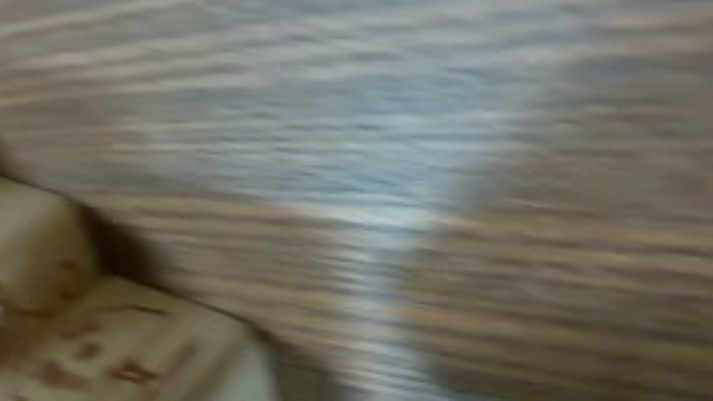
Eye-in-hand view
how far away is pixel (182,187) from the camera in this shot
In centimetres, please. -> 10.3
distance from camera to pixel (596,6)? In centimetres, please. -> 6.4
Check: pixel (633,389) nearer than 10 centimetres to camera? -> yes
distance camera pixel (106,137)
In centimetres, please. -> 10.6
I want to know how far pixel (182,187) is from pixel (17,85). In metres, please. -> 0.029
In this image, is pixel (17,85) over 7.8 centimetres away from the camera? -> yes
